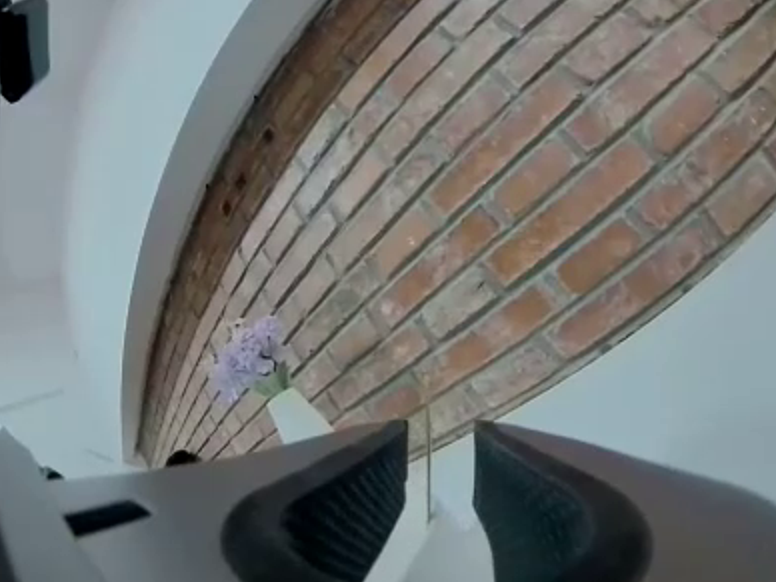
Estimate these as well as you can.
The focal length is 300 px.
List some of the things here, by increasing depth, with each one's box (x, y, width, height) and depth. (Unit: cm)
1. purple flower: [210, 316, 76, 88], 35.8 cm
2. white vase: [268, 388, 64, 56], 37.9 cm

